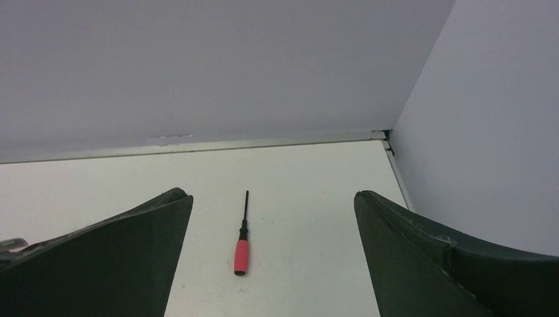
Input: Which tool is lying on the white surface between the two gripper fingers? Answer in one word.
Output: Screwdriver
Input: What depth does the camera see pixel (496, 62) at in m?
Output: 0.366
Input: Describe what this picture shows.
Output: A screwdriver with a red and black handle lies on a white surface between two dark gripper fingers, with plain grey walls behind and to the right.
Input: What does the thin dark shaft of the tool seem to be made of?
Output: It seems to be made of metal.
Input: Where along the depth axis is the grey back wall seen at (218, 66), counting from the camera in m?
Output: 0.491
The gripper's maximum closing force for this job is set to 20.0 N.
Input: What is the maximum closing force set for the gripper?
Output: 20.0 N
